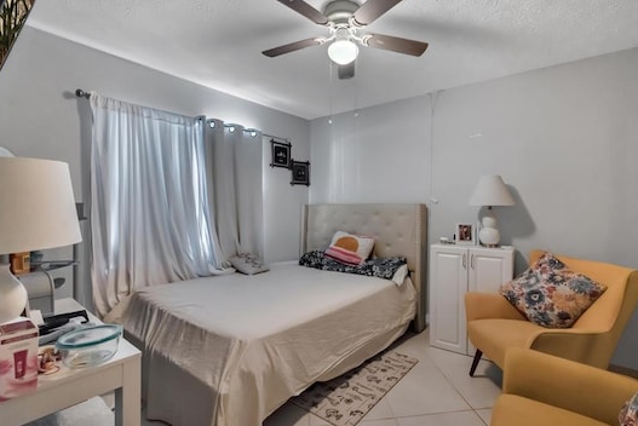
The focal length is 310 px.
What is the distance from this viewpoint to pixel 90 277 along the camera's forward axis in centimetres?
244

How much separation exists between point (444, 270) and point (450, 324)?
470mm

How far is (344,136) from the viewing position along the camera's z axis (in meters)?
3.80

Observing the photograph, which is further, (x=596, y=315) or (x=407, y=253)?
(x=407, y=253)

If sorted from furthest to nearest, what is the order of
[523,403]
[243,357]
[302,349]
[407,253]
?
[407,253] → [302,349] → [243,357] → [523,403]

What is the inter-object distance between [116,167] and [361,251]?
227cm

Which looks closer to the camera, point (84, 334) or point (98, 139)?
point (84, 334)

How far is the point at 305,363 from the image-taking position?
71.8 inches

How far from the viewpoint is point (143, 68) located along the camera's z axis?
271 cm

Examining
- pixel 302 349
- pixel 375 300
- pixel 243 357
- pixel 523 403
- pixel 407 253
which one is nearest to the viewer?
pixel 523 403

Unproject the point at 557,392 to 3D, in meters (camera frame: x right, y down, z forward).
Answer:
(0.99, 0.74, 1.18)

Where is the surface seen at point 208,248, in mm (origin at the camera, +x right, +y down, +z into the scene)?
(-1039, 340, 3060)

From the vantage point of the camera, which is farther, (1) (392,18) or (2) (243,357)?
(1) (392,18)

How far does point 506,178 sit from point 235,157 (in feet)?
8.66

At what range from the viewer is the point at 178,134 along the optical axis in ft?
9.47

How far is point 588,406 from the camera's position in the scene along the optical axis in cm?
113

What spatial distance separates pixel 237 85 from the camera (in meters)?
3.07

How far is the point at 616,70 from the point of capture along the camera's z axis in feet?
6.83

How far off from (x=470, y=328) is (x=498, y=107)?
6.45 feet

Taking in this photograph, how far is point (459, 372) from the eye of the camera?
224 centimetres

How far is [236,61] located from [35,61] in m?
1.29

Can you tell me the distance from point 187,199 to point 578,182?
3332 millimetres

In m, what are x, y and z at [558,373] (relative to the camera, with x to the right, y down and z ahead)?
(1.00, 0.67, 1.19)
